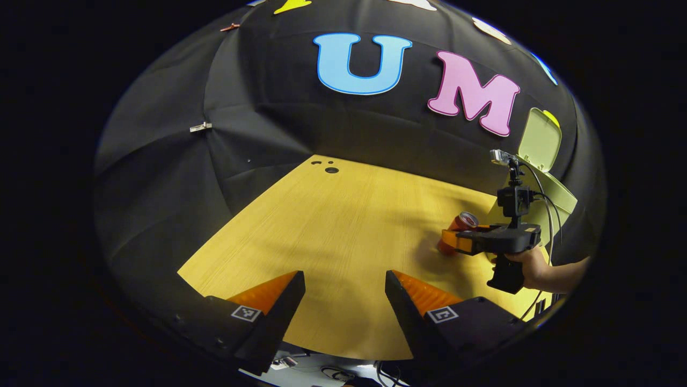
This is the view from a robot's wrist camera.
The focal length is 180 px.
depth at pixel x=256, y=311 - 0.069 m
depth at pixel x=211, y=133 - 0.491 m
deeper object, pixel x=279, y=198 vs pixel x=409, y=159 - Pixel x=409, y=159
